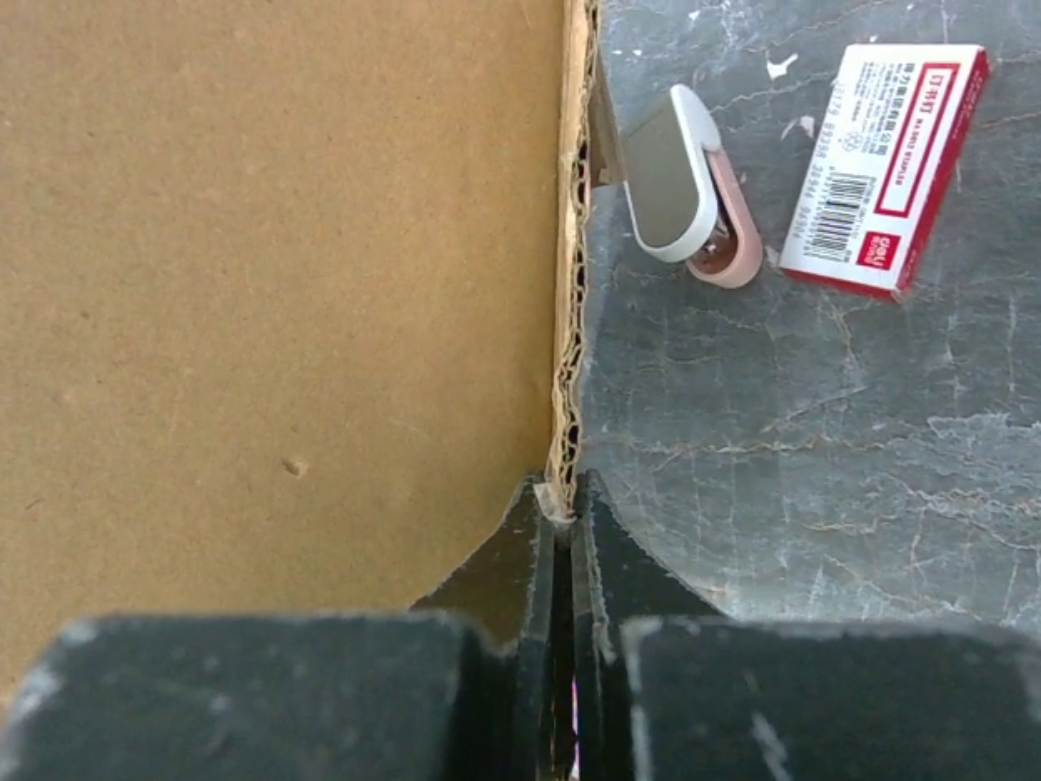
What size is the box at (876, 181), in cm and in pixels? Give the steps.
True size: about 7.0 cm
Edges: (841, 287), (922, 45)
Size in the image = sqrt((922 - 841)^2 + (287 - 45)^2) = 255 px
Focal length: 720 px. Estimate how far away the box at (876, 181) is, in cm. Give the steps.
Depth = focal length * true size / size in the image = 720 * 7.0 / 255 = 19.8 cm
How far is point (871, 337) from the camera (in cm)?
21.8
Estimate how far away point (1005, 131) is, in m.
0.20
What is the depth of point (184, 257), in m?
0.12
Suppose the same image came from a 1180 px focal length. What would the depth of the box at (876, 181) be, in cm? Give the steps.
Depth = focal length * true size / size in the image = 1180 * 7.0 / 255 = 32.4 cm
